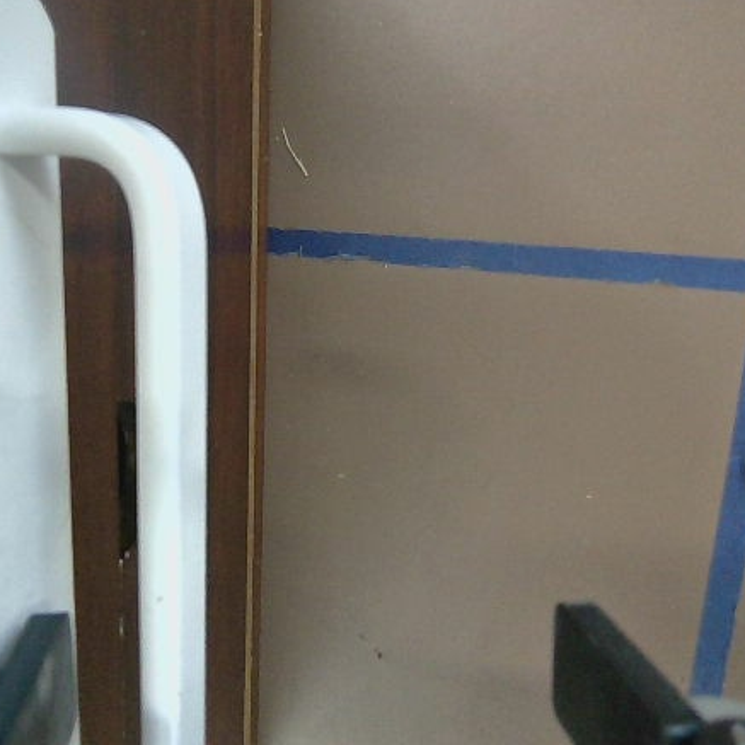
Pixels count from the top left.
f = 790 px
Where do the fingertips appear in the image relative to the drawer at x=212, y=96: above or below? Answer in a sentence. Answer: In the image, the fingertips are below the drawer at x=212, y=96.
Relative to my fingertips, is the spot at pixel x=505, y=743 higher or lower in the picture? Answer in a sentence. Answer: The spot at pixel x=505, y=743 is lower in the picture.
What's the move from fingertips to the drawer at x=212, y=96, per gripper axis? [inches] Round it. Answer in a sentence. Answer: The drawer at x=212, y=96 is 1 inch to the left, 5 inches up and 3 inches forward.
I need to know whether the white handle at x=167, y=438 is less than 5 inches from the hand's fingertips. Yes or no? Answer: yes
